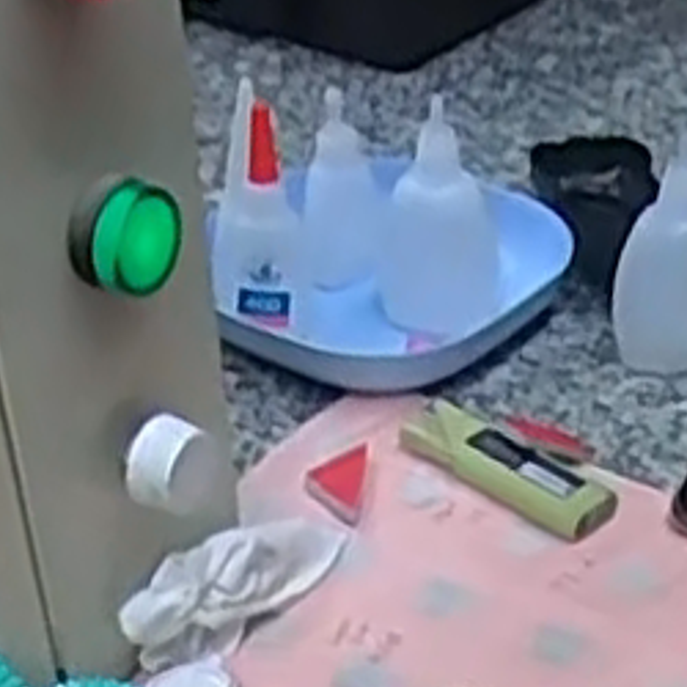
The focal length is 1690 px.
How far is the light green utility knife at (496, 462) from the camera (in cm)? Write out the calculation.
Edges: (406, 420), (608, 521)
Actual span parallel to the image plane ≈ 7.7 cm
Apparent span = √((608 − 406)² + (521 − 420)²) = 226 px
Depth = focal length × actual span / apparent span = 1690 × 7.7 / 226 = 57.6 cm
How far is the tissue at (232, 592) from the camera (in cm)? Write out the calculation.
Edges: (126, 640), (344, 529)
Actual span parallel to the image plane ≈ 7.4 cm
Apparent span = √((344 − 126)² + (640 − 529)²) = 245 px
Depth = focal length × actual span / apparent span = 1690 × 7.4 / 245 = 51.0 cm
